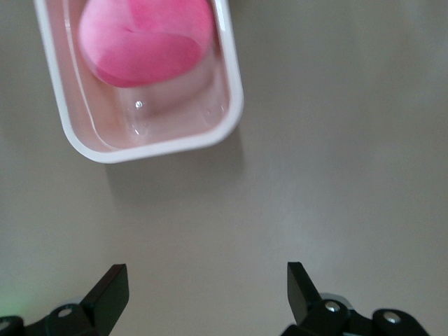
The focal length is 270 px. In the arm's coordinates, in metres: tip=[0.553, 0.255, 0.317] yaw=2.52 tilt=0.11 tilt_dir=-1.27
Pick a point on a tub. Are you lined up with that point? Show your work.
Tub: pixel (234, 105)
Spot straight below the gripper: (233, 193)
Offset right in the picture ≈ 0.010 m
Offset up in the picture ≈ 0.129 m
Picture right, in the arm's axes = (cos(yaw), sin(yaw)) = (cos(2.52), sin(2.52)) = (-0.813, 0.582)
Picture up, in the arm's axes = (-sin(yaw), cos(yaw)) = (-0.582, -0.813)
Move = offset right × picture right + offset up × picture up = 0.010 × (-0.813, 0.582) + 0.129 × (-0.582, -0.813) = (-0.083, -0.099) m
New position = tip + move = (0.553, 0.255) + (-0.083, -0.099) = (0.470, 0.156) m
Distance to move = √((-0.083)² + (-0.099)²) = 0.129 m
Lined up (within 0.02 m)? 0.129 ≥ 0.02, so no
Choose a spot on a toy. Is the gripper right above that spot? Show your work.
Toy: pixel (148, 36)
Spot straight below the gripper: (233, 193)
Offset right in the picture ≈ -0.100 m
Offset up in the picture ≈ 0.221 m
Picture right, in the arm's axes = (cos(yaw), sin(yaw)) = (cos(2.52), sin(2.52)) = (-0.813, 0.582)
Picture up, in the arm's axes = (-sin(yaw), cos(yaw)) = (-0.582, -0.813)
Move = offset right × picture right + offset up × picture up = -0.100 × (-0.813, 0.582) + 0.221 × (-0.582, -0.813) = (-0.047, -0.238) m
New position = tip + move = (0.553, 0.255) + (-0.047, -0.238) = (0.506, 0.017) m
Distance to move = √((-0.047)² + (-0.238)²) = 0.243 m
Lined up (within 0.02 m)? 0.243 ≥ 0.02, so no
